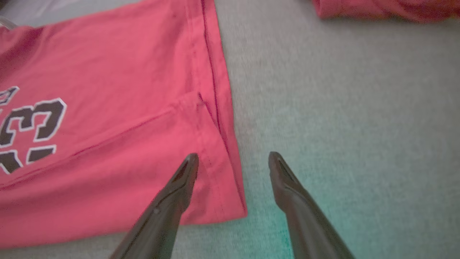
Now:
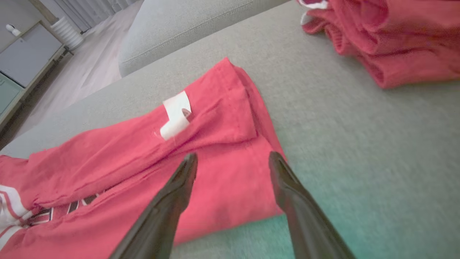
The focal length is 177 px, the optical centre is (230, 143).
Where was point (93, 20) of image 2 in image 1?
out of view
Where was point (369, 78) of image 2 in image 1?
[313, 11]
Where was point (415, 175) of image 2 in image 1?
[326, 82]
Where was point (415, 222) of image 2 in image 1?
[317, 114]
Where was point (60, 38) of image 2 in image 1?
out of view
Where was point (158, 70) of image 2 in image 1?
out of view
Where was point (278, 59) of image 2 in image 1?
out of view
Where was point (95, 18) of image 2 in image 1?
out of view
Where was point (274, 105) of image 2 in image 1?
[227, 23]
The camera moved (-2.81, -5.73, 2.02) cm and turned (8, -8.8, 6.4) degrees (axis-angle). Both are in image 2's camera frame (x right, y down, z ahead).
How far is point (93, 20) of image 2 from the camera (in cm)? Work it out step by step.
Match in image 1: out of view, so can't triangulate
Depth by eye ≈ 300.7 cm
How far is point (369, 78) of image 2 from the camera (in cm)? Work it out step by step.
Match in image 1: (313, 11)
Lens distortion: too large to triangulate
Depth by eye ≈ 14.7 cm
